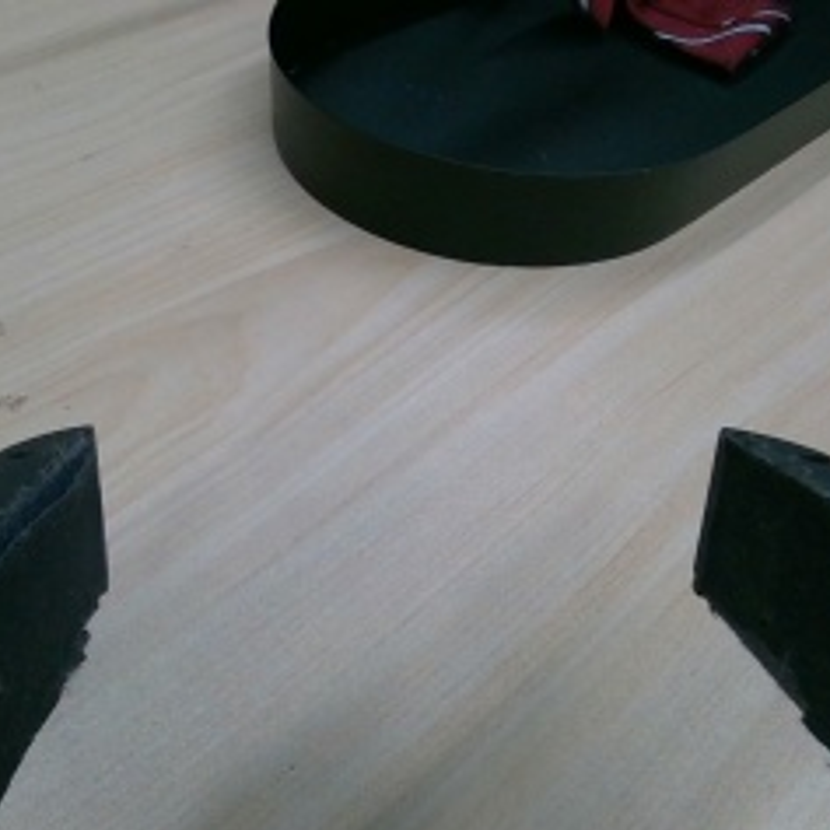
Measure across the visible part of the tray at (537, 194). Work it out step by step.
Real size ≈ 18.2 cm
Opposite edges: (274, 133), (817, 133)
Size in pixels = 817 - 274 = 543 px
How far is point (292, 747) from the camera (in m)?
0.14
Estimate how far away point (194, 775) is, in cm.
13.9
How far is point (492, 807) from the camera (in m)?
0.14
